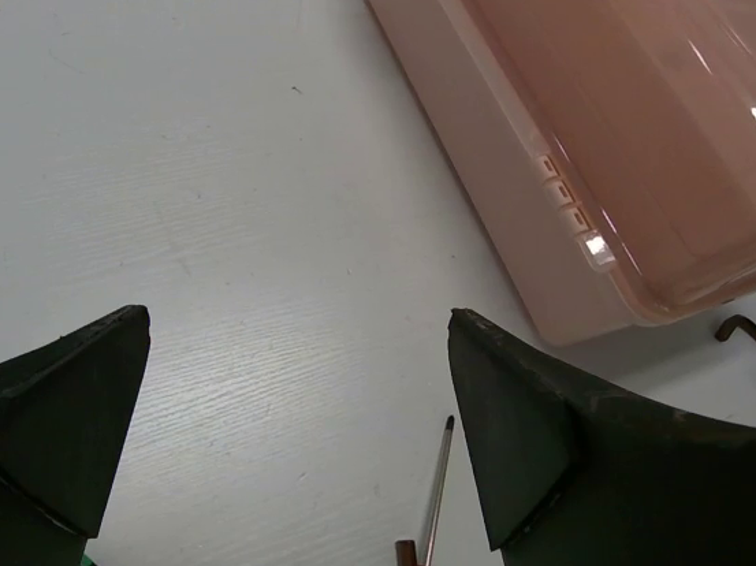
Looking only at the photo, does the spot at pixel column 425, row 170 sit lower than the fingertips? no
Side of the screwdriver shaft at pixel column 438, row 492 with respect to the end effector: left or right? right
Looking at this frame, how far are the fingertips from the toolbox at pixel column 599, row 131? 24.7 cm
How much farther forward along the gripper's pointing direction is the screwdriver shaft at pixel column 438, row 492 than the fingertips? 2.1 cm
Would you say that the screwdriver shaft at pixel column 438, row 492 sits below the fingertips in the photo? yes
